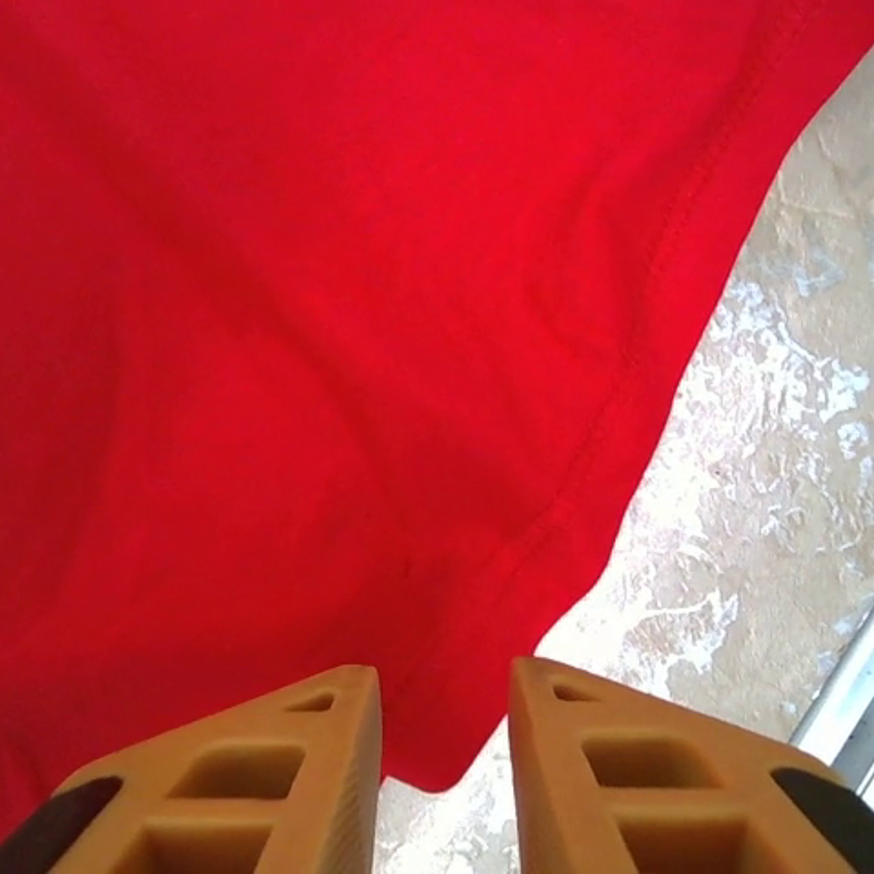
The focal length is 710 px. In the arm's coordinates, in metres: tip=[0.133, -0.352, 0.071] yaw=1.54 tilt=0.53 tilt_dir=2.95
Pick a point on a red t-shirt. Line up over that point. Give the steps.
Red t-shirt: at (281, 317)
Spot straight below the gripper: (415, 617)
Error right in the picture ≈ -0.028 m
Error up in the picture ≈ 0.061 m
Picture right, in the arm's axes = (cos(yaw), sin(yaw)) = (cos(1.54), sin(1.54)) = (0.031, 1.000)
Picture up, in the arm's axes = (-sin(yaw), cos(yaw)) = (-1.000, 0.031)
Move = error right × picture right + error up × picture up = -0.028 × (0.031, 1.000) + 0.061 × (-1.000, 0.031) = (-0.062, -0.026) m
Goal = tip + move = (0.133, -0.352) + (-0.062, -0.026) = (0.071, -0.378) m
Length of the move = √((-0.062)² + (-0.026)²) = 0.067 m
Lined up already (within 0.02 m)? 0.067 ≥ 0.02, so no
